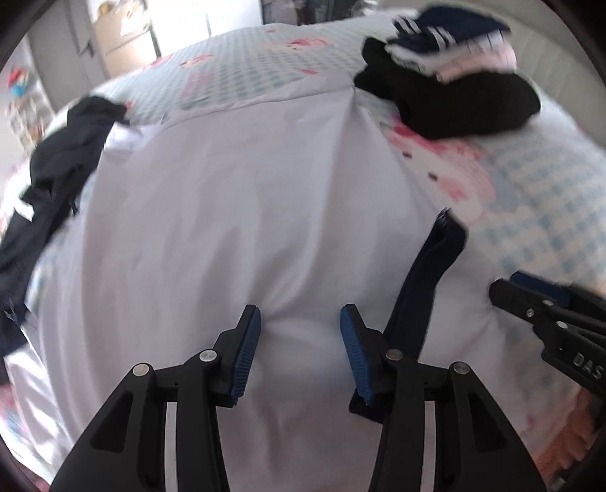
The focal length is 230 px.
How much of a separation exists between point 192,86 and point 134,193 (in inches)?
13.55

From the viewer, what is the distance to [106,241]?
14.9 centimetres

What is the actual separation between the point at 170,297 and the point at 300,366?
0.09 m

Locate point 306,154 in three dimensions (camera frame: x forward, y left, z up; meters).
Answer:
(0.184, -0.008, 0.082)

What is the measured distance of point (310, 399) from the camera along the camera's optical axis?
3.73 inches

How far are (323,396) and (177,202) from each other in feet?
0.57

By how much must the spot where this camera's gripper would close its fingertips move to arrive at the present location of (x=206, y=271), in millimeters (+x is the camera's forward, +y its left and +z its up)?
(3, 54, 23)

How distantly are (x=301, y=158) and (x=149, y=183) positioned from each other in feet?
0.49

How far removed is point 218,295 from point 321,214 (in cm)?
8.1

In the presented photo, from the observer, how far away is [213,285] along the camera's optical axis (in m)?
0.13

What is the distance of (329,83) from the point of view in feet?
0.83

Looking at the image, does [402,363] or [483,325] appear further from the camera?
[483,325]

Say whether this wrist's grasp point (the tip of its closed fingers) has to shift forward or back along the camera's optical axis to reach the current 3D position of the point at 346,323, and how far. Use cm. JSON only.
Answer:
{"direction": "back", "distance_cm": 3.0}

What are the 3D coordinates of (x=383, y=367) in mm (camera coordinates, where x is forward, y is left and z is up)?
(71, -30, -41)

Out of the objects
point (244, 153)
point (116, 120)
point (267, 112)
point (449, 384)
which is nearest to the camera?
point (449, 384)

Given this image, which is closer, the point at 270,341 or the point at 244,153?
the point at 270,341

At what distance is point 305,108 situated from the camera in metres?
0.23

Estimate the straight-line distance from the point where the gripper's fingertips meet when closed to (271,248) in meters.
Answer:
0.04

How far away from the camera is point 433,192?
174 millimetres

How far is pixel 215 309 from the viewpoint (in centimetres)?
12.0

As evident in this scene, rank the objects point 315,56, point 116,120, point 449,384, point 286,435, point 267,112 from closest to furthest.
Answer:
point 449,384
point 286,435
point 267,112
point 116,120
point 315,56

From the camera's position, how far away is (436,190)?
0.17 meters

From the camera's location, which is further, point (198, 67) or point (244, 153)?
point (198, 67)

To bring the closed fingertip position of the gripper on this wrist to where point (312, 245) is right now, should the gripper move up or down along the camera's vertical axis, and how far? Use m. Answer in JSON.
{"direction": "up", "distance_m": 0.038}

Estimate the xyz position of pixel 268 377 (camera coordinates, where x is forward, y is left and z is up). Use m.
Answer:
(0.101, 0.014, -0.060)

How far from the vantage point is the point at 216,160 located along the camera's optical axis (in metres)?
0.20

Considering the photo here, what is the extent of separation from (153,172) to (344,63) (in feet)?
1.42
